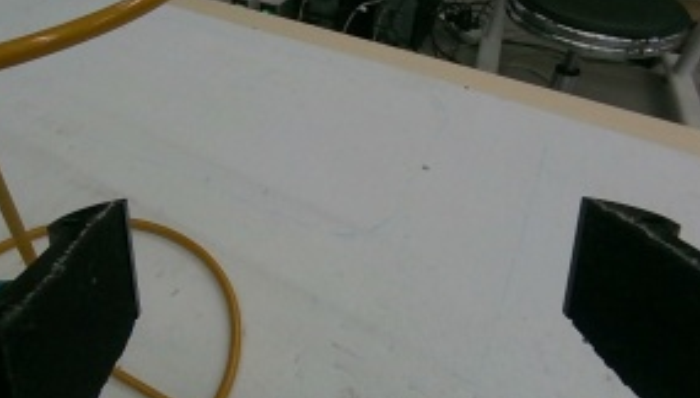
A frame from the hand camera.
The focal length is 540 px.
further back: the spot at [298, 330] or the spot at [652, 20] - The spot at [652, 20]
Euclidean the spot at [367, 342]–the spot at [160, 165] - 0.18 m
depth at the spot at [558, 192] - 0.35 m
